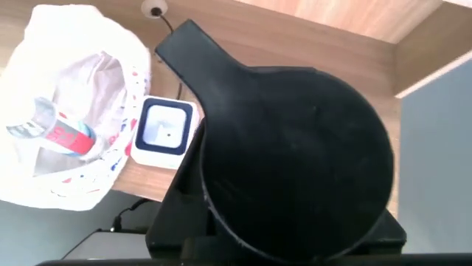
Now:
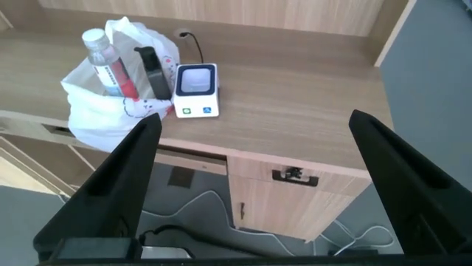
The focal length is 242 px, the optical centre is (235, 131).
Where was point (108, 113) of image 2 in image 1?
[53, 196]
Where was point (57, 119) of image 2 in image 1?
out of view
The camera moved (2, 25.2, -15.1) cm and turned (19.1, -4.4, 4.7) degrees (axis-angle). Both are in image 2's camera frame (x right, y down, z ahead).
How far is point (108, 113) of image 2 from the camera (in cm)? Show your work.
Same point in image 1: (53, 196)
Lens distortion: small
Without the rotation = (53, 196) rotated by (-19.1, 4.4, -4.7) degrees = (63, 305)
Parallax in y = 305 - 113 = 192 px
Pixels from centre = 305 - 131 = 174 px
Depth = (focal length × move down - pixels from centre × move ahead) / parallax = (242 × 25.2 - 174 × (-15.1)) / 192 = (6098.4 - (-2627.4)) / 192 = 8725.8 / 192 = 45.4 cm
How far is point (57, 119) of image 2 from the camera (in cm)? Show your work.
Same point in image 1: out of view, so can't triangulate
Depth ≈ 55.0 cm
